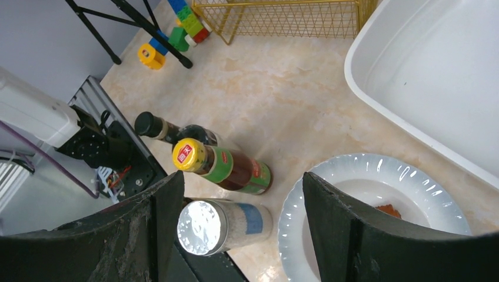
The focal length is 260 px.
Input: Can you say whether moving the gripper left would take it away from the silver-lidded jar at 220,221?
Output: no
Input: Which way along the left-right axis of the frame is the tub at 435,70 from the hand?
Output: right
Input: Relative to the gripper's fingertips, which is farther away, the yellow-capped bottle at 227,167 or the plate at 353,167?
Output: plate
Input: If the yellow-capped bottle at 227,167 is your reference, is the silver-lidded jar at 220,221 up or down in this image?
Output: down
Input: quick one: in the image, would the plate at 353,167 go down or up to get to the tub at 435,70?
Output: up
